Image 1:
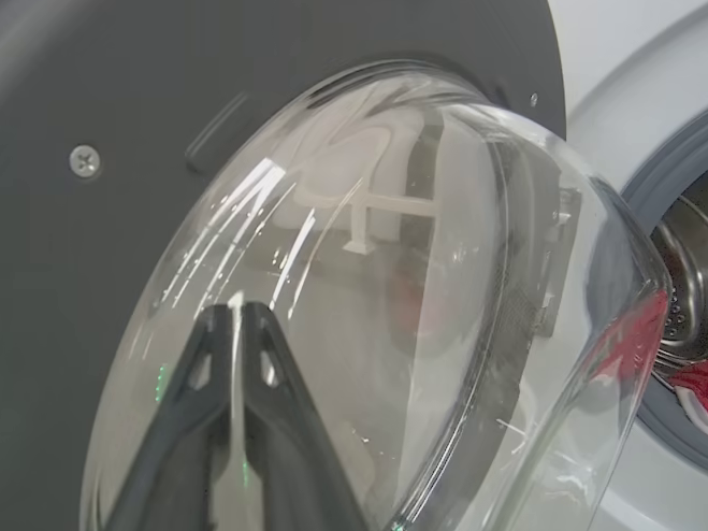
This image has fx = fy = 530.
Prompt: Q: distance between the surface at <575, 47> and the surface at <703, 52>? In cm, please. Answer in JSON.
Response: {"estimate_cm": 8.2}

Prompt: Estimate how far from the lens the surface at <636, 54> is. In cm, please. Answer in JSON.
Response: {"estimate_cm": 40.4}

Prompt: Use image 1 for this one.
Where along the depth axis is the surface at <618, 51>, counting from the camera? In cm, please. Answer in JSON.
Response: {"estimate_cm": 40.2}

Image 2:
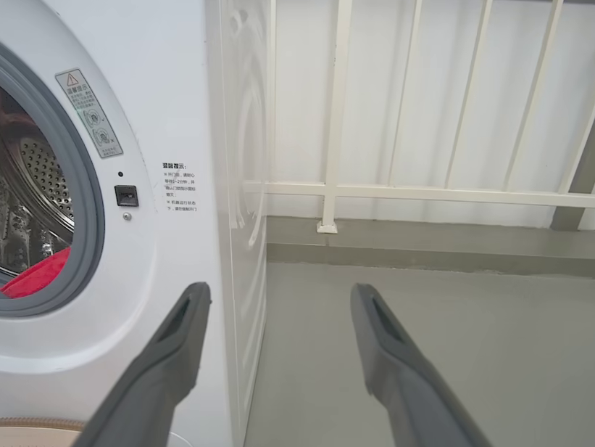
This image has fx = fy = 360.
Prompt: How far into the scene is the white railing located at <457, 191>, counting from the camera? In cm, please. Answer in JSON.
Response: {"estimate_cm": 131.6}

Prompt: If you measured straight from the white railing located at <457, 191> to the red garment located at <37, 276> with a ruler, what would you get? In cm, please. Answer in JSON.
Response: {"estimate_cm": 127.6}

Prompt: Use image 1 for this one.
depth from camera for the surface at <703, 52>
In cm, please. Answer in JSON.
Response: {"estimate_cm": 40.0}

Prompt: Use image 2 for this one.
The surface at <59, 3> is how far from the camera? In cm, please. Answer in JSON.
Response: {"estimate_cm": 28.8}

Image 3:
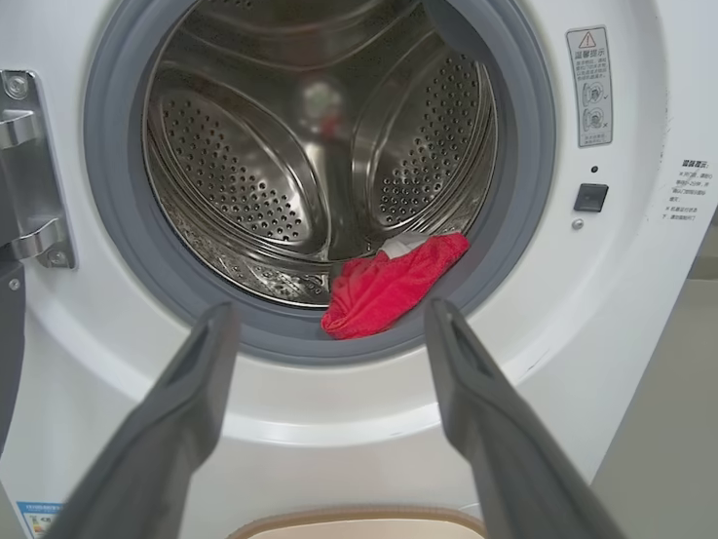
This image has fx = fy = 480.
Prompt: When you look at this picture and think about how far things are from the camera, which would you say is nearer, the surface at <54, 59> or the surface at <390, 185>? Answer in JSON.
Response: {"estimate": "surface at <54, 59>"}

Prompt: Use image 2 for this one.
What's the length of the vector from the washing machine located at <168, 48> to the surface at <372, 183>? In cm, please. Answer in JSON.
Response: {"estimate_cm": 116.6}

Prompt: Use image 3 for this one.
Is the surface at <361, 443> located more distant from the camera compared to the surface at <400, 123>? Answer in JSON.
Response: {"estimate": false}

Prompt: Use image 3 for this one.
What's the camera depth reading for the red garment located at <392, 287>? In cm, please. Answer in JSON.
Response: {"estimate_cm": 44.0}

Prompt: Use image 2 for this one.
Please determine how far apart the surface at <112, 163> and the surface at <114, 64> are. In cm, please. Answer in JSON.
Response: {"estimate_cm": 9.4}

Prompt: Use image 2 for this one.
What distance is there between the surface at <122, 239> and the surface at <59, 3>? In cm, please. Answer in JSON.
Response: {"estimate_cm": 21.8}

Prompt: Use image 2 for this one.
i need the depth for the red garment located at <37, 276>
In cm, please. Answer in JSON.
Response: {"estimate_cm": 42.5}

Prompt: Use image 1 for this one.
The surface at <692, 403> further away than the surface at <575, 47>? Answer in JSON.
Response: {"estimate": true}

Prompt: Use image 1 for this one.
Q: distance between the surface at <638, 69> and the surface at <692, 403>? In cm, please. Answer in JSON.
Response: {"estimate_cm": 30.0}

